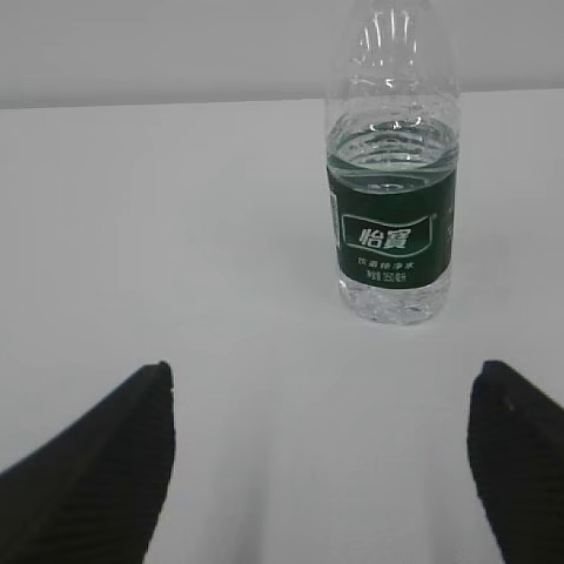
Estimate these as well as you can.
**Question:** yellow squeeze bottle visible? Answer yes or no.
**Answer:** No

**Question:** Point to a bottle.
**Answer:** (x=391, y=176)

